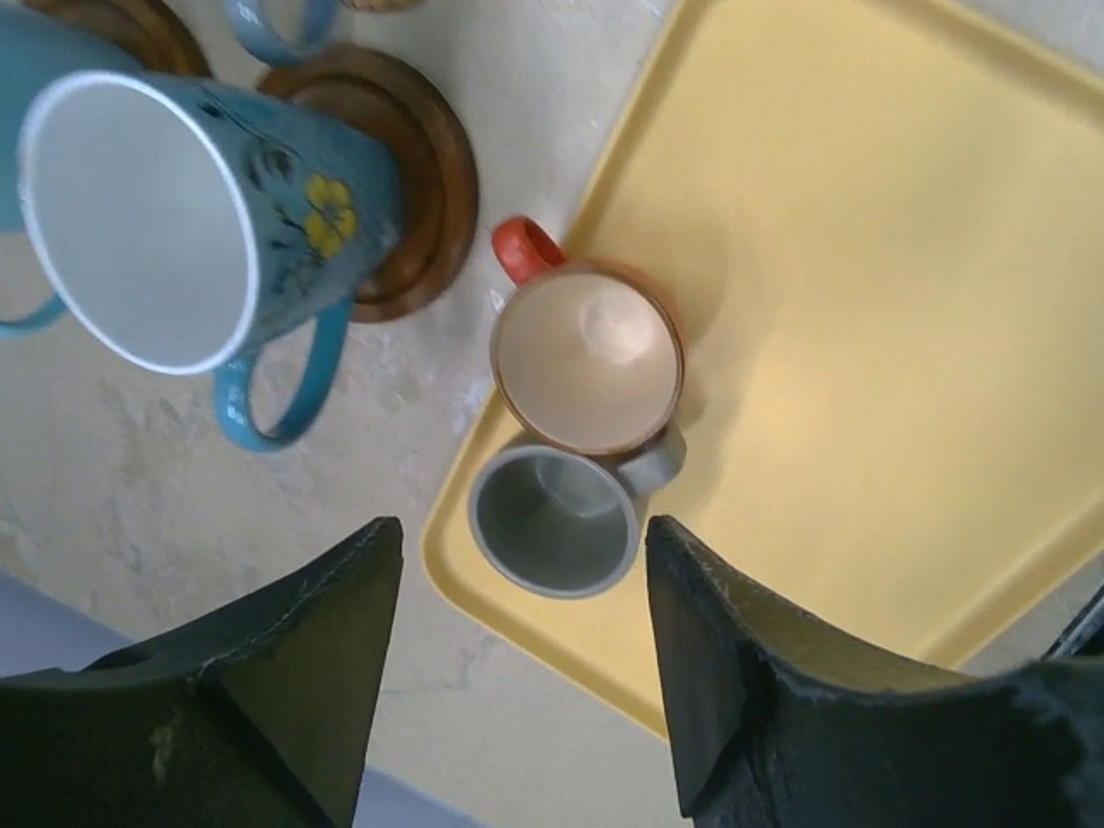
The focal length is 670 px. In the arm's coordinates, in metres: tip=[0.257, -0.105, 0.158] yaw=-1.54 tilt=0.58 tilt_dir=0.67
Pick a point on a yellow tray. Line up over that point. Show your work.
Yellow tray: pixel (863, 311)
Spot straight below the gripper: (632, 399)
Gap right in the picture ≈ 0.071 m
Gap up in the picture ≈ 0.027 m
Picture right, in the arm's axes = (cos(yaw), sin(yaw)) = (cos(-1.54), sin(-1.54)) = (0.031, -1.000)
Picture up, in the arm's axes = (-sin(yaw), cos(yaw)) = (1.000, 0.031)
Move = gap right * picture right + gap up * picture up = 0.071 * (0.031, -1.000) + 0.027 * (1.000, 0.031) = (0.029, -0.070) m
New position = tip + move = (0.257, -0.105) + (0.029, -0.070) = (0.286, -0.175) m
Length of the move = sqrt(0.029^2 + (-0.070)^2) = 0.076 m
Lined up already (within 0.02 m)? 0.076 >= 0.02, so no
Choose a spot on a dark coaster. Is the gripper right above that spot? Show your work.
Dark coaster: pixel (416, 173)
Spot straight below the gripper: (632, 399)
Gap right in the picture ≈ -0.098 m
Gap up in the picture ≈ 0.071 m
Picture right, in the arm's axes = (cos(yaw), sin(yaw)) = (cos(-1.54), sin(-1.54)) = (0.031, -1.000)
Picture up, in the arm's axes = (-sin(yaw), cos(yaw)) = (1.000, 0.031)
Move = gap right * picture right + gap up * picture up = -0.098 * (0.031, -1.000) + 0.071 * (1.000, 0.031) = (0.068, 0.100) m
New position = tip + move = (0.257, -0.105) + (0.068, 0.100) = (0.325, -0.005) m
Length of the move = sqrt(0.068^2 + 0.100^2) = 0.121 m
Lined up (within 0.02 m)? 0.121 >= 0.02, so no
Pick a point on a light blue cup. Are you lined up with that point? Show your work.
Light blue cup: pixel (175, 214)
Spot straight below the gripper: (632, 399)
Gap right in the picture ≈ -0.156 m
Gap up in the picture ≈ 0.059 m
Picture right, in the arm's axes = (cos(yaw), sin(yaw)) = (cos(-1.54), sin(-1.54)) = (0.031, -1.000)
Picture up, in the arm's axes = (-sin(yaw), cos(yaw)) = (1.000, 0.031)
Move = gap right * picture right + gap up * picture up = -0.156 * (0.031, -1.000) + 0.059 * (1.000, 0.031) = (0.054, 0.158) m
New position = tip + move = (0.257, -0.105) + (0.054, 0.158) = (0.311, 0.053) m
Length of the move = sqrt(0.054^2 + 0.158^2) = 0.167 m
Lined up (within 0.02 m)? 0.167 >= 0.02, so no
